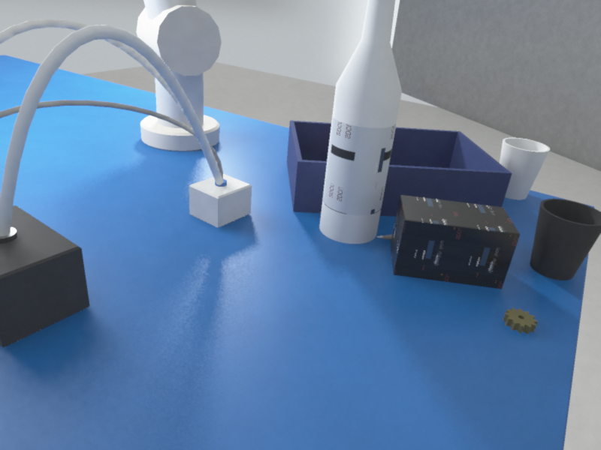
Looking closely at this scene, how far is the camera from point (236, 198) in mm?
622

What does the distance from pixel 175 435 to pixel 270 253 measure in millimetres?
264

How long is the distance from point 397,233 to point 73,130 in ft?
2.174

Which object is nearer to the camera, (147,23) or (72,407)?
(72,407)

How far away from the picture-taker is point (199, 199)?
2.026 feet

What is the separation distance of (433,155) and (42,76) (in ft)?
2.178

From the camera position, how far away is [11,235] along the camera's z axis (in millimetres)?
421

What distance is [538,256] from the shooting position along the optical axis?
0.578m

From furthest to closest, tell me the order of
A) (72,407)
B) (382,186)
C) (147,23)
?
1. (147,23)
2. (382,186)
3. (72,407)

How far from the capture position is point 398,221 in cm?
56.4

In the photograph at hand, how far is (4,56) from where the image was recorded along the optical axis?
146.1 cm

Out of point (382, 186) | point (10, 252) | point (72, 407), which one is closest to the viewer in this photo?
point (72, 407)

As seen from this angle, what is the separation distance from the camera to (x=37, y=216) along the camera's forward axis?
0.604 metres

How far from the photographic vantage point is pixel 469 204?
57.0 cm

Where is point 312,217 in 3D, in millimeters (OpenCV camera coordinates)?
(16, -10, 665)

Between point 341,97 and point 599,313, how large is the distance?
75.13 inches

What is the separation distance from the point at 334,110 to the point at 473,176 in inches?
9.36

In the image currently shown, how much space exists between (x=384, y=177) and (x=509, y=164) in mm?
295

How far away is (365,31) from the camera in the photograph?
0.523 meters

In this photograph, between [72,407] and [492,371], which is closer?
[72,407]

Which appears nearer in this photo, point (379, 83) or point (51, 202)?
point (379, 83)

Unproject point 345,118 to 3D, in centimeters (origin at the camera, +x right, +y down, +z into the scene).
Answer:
(5.1, -12.1, 54.5)

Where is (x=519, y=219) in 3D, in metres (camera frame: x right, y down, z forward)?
(0.326, -0.008, 0.719)
